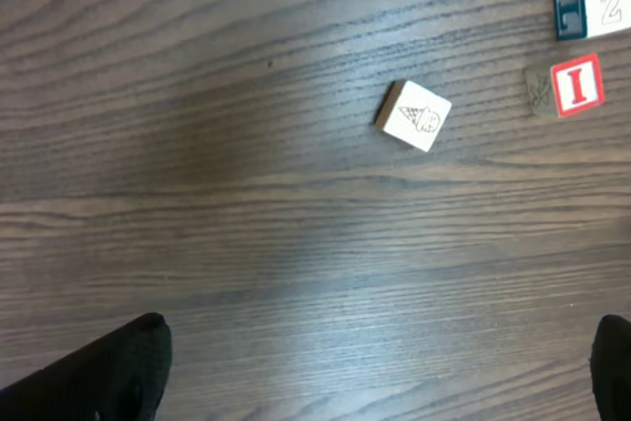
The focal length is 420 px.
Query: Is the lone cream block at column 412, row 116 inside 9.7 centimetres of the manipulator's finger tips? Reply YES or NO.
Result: NO
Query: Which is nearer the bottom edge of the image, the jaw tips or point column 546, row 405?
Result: point column 546, row 405
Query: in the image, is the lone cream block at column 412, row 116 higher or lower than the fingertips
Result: higher
